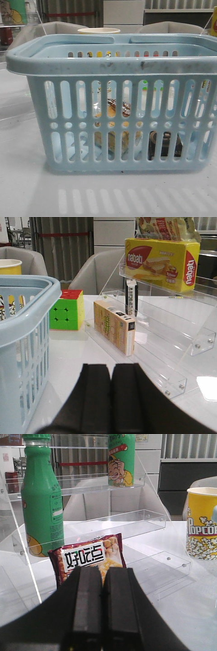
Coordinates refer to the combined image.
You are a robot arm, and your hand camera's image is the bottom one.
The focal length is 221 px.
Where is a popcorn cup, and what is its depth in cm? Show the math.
Location: (205, 524)
Endpoints: (209, 560), (213, 487)
Apparent size = sqrt((213 - 209)**2 + (560 - 487)**2) = 73 px
Physical size ~ 19.7 cm
Distance = focal length * physical size / apparent size = 221 * 19.7 / 73 = 59.6 cm
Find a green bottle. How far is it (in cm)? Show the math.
Location: (42, 497)
Endpoints: (21, 496), (61, 492)
Apparent size = sqrt((61 - 21)**2 + (496 - 492)**2) = 40 px
Physical size ~ 6.4 cm
Distance = focal length * physical size / apparent size = 221 * 6.4 / 40 = 35.4 cm
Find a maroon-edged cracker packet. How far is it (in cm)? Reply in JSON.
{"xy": [87, 561], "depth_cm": 37.3}
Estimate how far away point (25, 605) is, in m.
0.420
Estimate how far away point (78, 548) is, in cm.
36.5
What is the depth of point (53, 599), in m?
0.081
